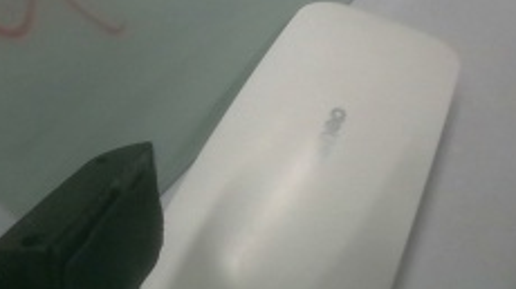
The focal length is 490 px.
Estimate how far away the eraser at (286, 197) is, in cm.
14.1
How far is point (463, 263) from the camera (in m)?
0.156
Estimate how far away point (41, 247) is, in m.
0.061
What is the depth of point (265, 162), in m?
0.144
